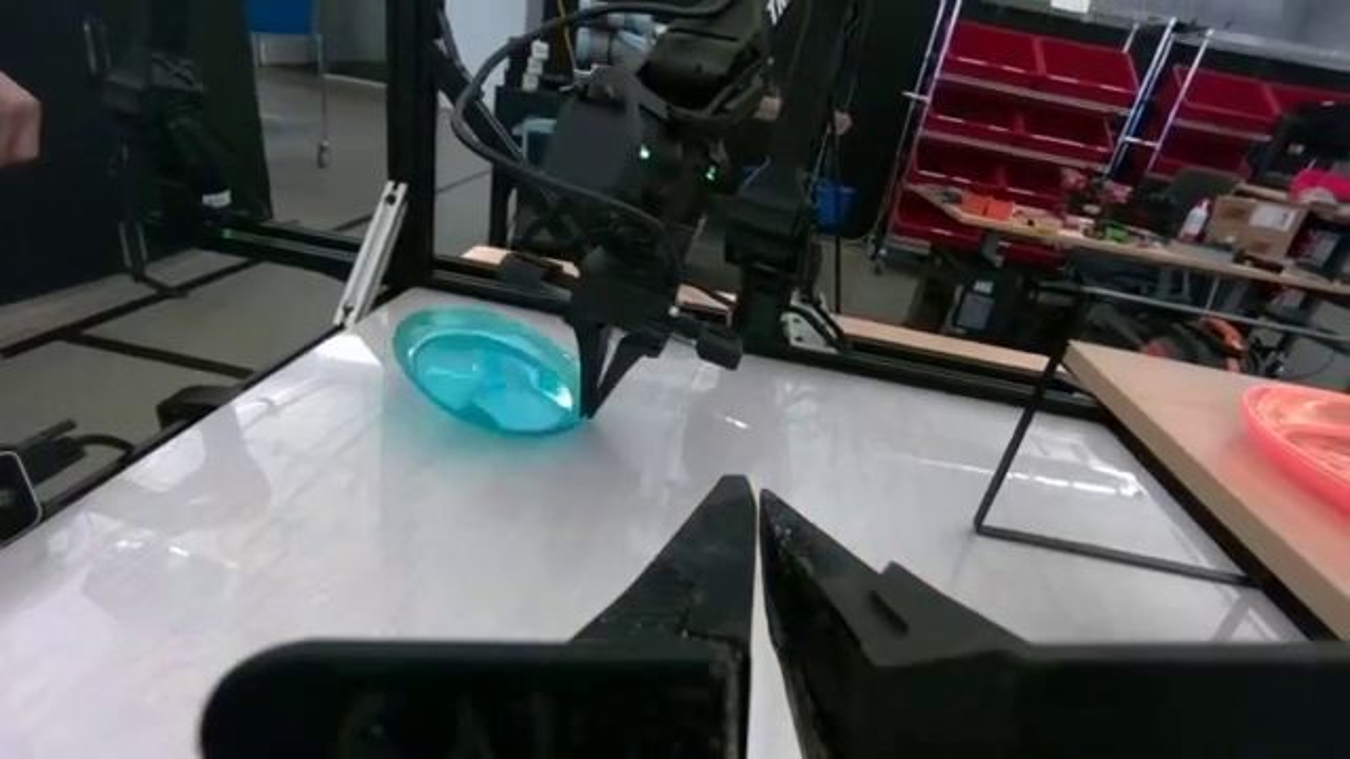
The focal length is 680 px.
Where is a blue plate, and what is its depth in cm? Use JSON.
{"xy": [490, 374], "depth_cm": 50.1}
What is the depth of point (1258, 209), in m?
2.893
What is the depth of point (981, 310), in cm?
274.0
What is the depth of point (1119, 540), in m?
0.486
